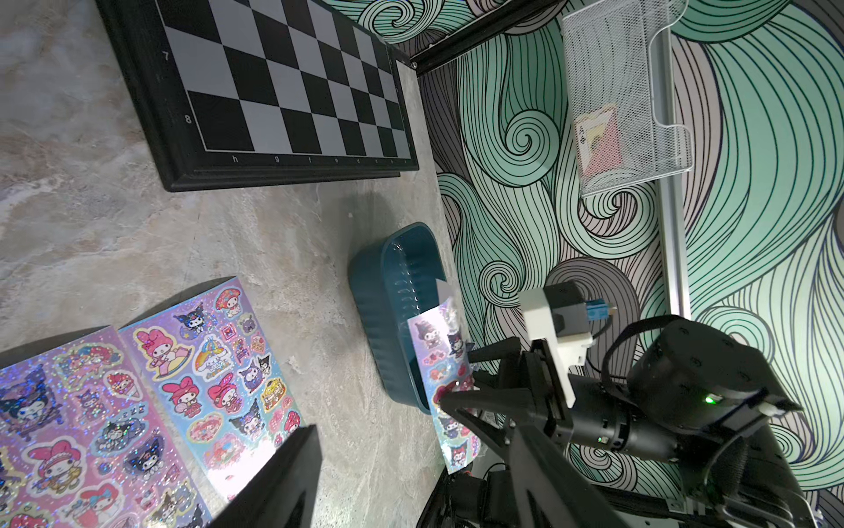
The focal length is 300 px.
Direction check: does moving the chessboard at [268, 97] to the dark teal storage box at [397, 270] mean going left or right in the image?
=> right
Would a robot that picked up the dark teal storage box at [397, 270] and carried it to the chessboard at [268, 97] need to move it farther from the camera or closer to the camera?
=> closer
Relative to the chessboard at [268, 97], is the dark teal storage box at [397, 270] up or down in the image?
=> down
